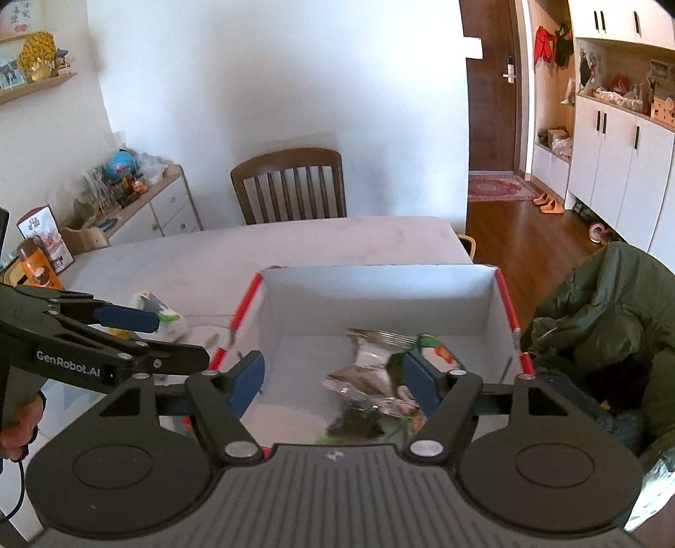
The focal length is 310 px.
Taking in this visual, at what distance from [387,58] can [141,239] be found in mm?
1171

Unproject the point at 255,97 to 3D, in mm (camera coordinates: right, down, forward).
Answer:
(-328, -756, 1115)

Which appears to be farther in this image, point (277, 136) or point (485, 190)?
point (485, 190)

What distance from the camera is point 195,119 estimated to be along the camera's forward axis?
1.166 meters

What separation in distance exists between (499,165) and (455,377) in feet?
10.716

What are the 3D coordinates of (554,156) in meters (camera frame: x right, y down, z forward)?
(1.840, -1.038, 2.013)

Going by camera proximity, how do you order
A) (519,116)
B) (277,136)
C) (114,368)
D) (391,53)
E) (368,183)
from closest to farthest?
(114,368), (391,53), (277,136), (368,183), (519,116)

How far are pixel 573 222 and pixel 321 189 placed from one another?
2.014 meters

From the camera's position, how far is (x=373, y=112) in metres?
1.141

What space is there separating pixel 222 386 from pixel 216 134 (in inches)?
55.05

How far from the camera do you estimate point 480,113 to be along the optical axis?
239.4 centimetres

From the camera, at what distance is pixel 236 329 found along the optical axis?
1.013 ft

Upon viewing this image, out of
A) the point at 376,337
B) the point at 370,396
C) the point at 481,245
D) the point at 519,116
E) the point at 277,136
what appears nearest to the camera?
the point at 370,396

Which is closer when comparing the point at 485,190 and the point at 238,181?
the point at 238,181

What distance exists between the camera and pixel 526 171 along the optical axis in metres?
2.505

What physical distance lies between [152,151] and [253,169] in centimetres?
59.0

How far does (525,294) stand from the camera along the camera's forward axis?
4.749ft

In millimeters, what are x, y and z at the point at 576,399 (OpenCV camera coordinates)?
(462, 228, 440)

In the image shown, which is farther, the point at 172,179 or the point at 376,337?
the point at 172,179

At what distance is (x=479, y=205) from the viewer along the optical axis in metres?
2.249

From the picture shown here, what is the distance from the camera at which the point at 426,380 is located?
102 mm

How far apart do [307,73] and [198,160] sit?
0.635 metres

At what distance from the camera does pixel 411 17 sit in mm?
868
